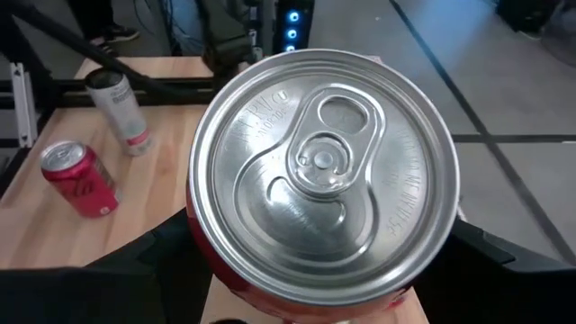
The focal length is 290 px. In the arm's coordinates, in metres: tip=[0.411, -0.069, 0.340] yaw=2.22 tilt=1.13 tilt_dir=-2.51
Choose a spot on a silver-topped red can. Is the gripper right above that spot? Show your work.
Silver-topped red can: pixel (322, 188)
Spot straight below the gripper: (313, 209)
Gap right in the picture ≈ -0.004 m
Gap up in the picture ≈ -0.025 m, ignoring height (the point only appears above the landing spot because of the viewpoint)
Picture right, in the arm's axes = (cos(yaw), sin(yaw)) = (cos(2.22), sin(2.22)) = (-0.605, 0.797)
Picture up, in the arm's axes = (-sin(yaw), cos(yaw)) = (-0.797, -0.605)
Move = gap right × picture right + gap up × picture up = -0.004 × (-0.605, 0.797) + (-0.025) × (-0.797, -0.605) = (0.022, 0.012) m
Goal = tip + move = (0.411, -0.069) + (0.022, 0.012) = (0.433, -0.057) m
Length of the move = √(0.022² + 0.012²) = 0.025 m
Lined up (within 0.02 m)? 0.025 ≥ 0.02, so no
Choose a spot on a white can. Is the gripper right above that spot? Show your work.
White can: pixel (109, 88)
Spot straight below the gripper: (313, 209)
Gap right in the picture ≈ -0.267 m
Gap up in the picture ≈ 0.312 m
Picture right, in the arm's axes = (cos(yaw), sin(yaw)) = (cos(2.22), sin(2.22)) = (-0.605, 0.797)
Picture up, in the arm's axes = (-sin(yaw), cos(yaw)) = (-0.797, -0.605)
Move = gap right × picture right + gap up × picture up = -0.267 × (-0.605, 0.797) + 0.312 × (-0.797, -0.605) = (-0.087, -0.402) m
Goal = tip + move = (0.411, -0.069) + (-0.087, -0.402) = (0.324, -0.471) m
Length of the move = √((-0.087)² + (-0.402)²) = 0.411 m
Lined up (within 0.02 m)? 0.411 ≥ 0.02, so no
